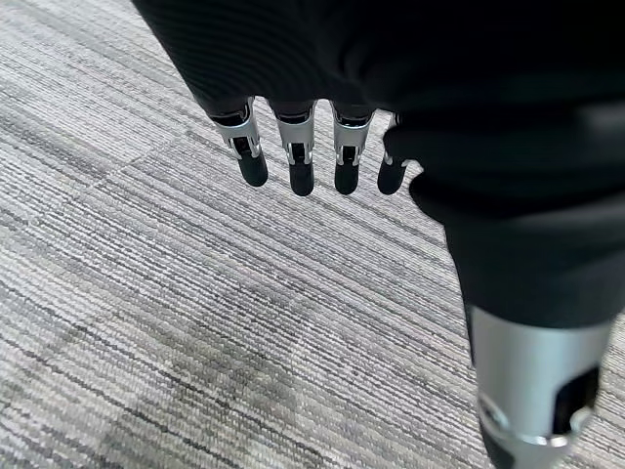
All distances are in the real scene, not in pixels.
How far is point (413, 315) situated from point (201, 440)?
21.5 cm

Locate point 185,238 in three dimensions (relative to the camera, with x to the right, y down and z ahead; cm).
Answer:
(-12.4, -1.2, 28.3)

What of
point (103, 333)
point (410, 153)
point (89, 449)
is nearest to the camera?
point (410, 153)

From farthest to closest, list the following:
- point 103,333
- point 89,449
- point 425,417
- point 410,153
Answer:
point 425,417
point 103,333
point 89,449
point 410,153

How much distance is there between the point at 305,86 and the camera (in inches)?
3.28

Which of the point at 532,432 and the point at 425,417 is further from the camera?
the point at 425,417

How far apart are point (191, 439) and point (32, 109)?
381 millimetres

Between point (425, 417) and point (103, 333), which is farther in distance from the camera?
point (425, 417)

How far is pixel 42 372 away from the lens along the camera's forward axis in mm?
187

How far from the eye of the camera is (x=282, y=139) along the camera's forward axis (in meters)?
0.158

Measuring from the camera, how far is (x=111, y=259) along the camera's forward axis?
248 millimetres

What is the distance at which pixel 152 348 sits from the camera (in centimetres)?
21.5

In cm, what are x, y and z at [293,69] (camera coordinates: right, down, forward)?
(-0.7, -4.6, 7.8)

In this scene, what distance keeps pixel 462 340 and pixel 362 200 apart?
0.685 feet

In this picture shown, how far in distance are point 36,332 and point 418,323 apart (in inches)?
11.98

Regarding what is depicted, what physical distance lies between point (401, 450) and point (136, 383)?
191mm

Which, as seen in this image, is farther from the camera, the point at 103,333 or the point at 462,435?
the point at 462,435

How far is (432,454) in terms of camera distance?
0.754ft

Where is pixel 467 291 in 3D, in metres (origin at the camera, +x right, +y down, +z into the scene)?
(0.033, 0.009, 0.069)

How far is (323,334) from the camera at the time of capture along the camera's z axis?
264 mm

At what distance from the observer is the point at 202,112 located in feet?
1.411

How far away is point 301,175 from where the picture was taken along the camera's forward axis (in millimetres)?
181

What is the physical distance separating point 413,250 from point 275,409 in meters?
0.249
